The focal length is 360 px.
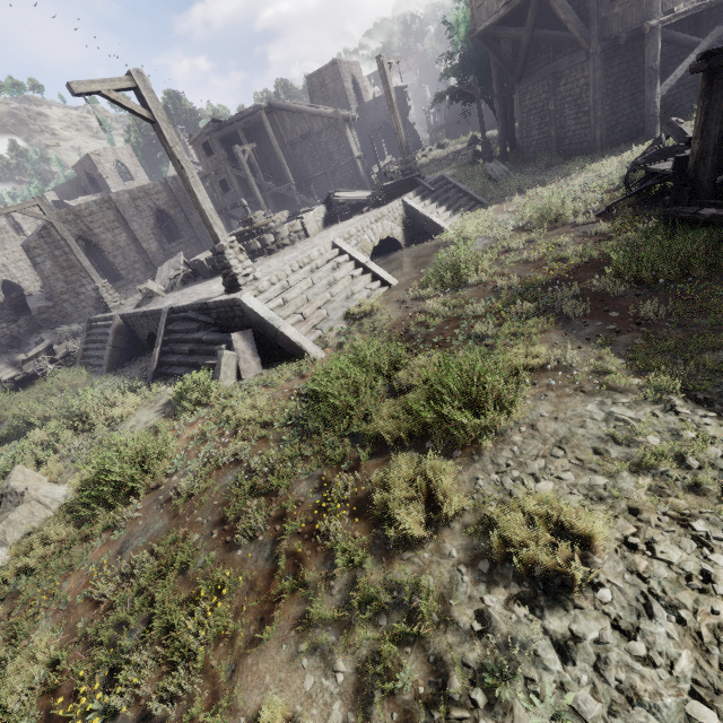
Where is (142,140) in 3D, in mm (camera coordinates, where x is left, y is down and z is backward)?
(44822, -45286, -74125)

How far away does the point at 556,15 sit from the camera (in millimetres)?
15711

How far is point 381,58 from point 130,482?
634 inches

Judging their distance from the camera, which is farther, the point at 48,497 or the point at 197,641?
the point at 48,497

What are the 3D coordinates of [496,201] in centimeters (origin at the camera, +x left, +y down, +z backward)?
(-553, -654, -1480)

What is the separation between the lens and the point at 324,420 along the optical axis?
5.71 m

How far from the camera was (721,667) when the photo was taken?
2170 millimetres

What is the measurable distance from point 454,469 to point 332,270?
736cm

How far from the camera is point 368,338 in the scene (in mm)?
7746

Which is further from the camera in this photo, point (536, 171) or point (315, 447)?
point (536, 171)

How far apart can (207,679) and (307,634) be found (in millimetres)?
996

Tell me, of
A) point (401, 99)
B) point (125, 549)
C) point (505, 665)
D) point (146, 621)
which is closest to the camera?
point (505, 665)

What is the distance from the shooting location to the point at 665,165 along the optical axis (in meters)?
8.41

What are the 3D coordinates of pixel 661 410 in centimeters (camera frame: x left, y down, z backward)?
(-316, 52, -381)

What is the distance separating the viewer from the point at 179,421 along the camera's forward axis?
744 centimetres

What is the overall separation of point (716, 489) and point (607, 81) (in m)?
19.3

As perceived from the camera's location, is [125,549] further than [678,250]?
No

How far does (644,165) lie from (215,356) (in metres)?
11.6

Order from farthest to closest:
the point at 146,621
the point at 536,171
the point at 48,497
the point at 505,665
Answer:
the point at 536,171
the point at 48,497
the point at 146,621
the point at 505,665

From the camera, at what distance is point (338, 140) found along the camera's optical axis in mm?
29156

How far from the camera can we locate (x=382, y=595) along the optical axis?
3.14 m

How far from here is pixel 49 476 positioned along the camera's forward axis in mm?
7258

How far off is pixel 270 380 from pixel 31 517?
458cm
